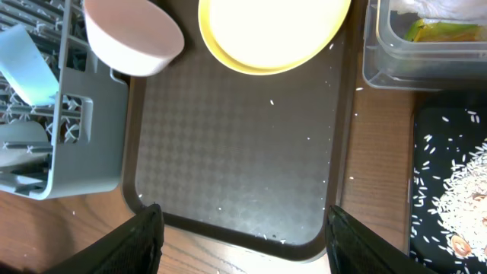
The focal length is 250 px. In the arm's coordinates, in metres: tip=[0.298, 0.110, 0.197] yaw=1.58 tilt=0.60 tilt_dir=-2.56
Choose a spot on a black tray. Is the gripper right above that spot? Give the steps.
Black tray: pixel (240, 155)
Where the gripper would land: (303, 177)
Offset right in the picture: about -0.078 m
Offset up in the picture: about 0.025 m
Picture right, in the arm's axes = (cos(yaw), sin(yaw)) = (cos(1.58), sin(1.58)) = (-0.009, 1.000)
Picture up, in the arm's axes = (-sin(yaw), cos(yaw)) = (-1.000, -0.009)
Move = offset right * picture right + offset up * picture up = -0.078 * (-0.009, 1.000) + 0.025 * (-1.000, -0.009) = (-0.024, -0.078) m
Goal = tip + move = (0.298, 0.110) + (-0.024, -0.078) = (0.274, 0.032) m
Length of the move = sqrt((-0.024)^2 + (-0.078)^2) = 0.082 m
Lined up (within 0.02 m)? 0.082 >= 0.02, so no
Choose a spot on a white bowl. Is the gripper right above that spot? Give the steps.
White bowl: pixel (135, 39)
Where the gripper would land: (303, 177)
Offset right in the picture: about -0.189 m
Offset up in the picture: about 0.166 m
Picture right, in the arm's axes = (cos(yaw), sin(yaw)) = (cos(1.58), sin(1.58)) = (-0.009, 1.000)
Picture up, in the arm's axes = (-sin(yaw), cos(yaw)) = (-1.000, -0.009)
Move = offset right * picture right + offset up * picture up = -0.189 * (-0.009, 1.000) + 0.166 * (-1.000, -0.009) = (-0.164, -0.190) m
Goal = tip + move = (0.298, 0.110) + (-0.164, -0.190) = (0.134, -0.080) m
Length of the move = sqrt((-0.164)^2 + (-0.190)^2) = 0.251 m
Lined up (within 0.02 m)? 0.251 >= 0.02, so no
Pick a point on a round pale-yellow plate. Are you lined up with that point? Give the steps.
Round pale-yellow plate: pixel (264, 35)
Where the gripper would land: (303, 177)
Offset right in the picture: about -0.044 m
Offset up in the picture: about 0.174 m
Picture right, in the arm's axes = (cos(yaw), sin(yaw)) = (cos(1.58), sin(1.58)) = (-0.009, 1.000)
Picture up, in the arm's axes = (-sin(yaw), cos(yaw)) = (-1.000, -0.009)
Move = offset right * picture right + offset up * picture up = -0.044 * (-0.009, 1.000) + 0.174 * (-1.000, -0.009) = (-0.174, -0.046) m
Goal = tip + move = (0.298, 0.110) + (-0.174, -0.046) = (0.124, 0.064) m
Length of the move = sqrt((-0.174)^2 + (-0.046)^2) = 0.180 m
Lined up (within 0.02 m)? 0.180 >= 0.02, so no
